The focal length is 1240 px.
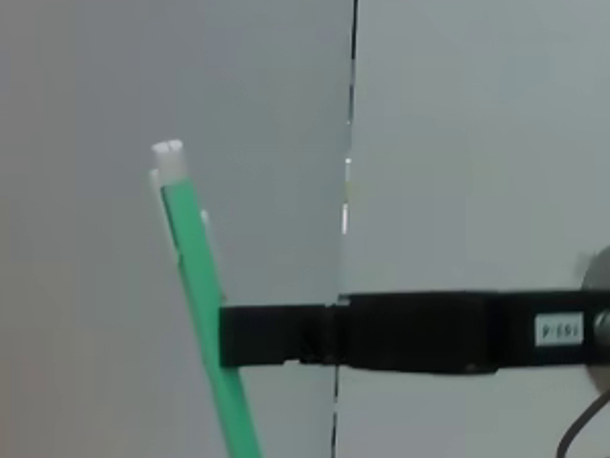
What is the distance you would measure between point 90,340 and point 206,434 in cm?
14.0

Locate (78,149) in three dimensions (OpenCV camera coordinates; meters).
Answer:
(-0.128, -0.044, 0.704)

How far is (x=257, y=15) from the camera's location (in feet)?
2.858

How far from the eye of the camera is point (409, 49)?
98.2 centimetres

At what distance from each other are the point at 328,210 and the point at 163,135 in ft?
0.725

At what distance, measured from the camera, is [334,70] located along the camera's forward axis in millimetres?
971

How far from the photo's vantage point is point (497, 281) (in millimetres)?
939

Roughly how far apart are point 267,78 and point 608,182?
261mm

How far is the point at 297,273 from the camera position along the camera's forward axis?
3.029ft

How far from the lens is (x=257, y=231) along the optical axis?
87.3 cm

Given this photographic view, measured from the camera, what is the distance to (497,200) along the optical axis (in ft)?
3.096

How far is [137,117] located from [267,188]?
156 mm

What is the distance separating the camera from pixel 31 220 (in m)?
0.670

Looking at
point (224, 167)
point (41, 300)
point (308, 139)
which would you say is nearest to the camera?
point (41, 300)

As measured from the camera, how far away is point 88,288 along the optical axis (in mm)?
711

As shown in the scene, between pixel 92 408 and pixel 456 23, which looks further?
pixel 456 23

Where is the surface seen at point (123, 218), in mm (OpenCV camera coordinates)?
(-108, -6, 740)

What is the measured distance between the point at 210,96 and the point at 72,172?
0.491 feet

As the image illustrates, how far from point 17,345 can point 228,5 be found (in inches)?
11.63

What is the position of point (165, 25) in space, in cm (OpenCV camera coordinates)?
(-8.6, -12.5, 77.7)

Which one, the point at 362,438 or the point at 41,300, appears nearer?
the point at 41,300

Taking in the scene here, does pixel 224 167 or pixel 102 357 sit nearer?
pixel 102 357

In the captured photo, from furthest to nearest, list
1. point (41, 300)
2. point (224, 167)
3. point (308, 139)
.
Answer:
1. point (308, 139)
2. point (224, 167)
3. point (41, 300)
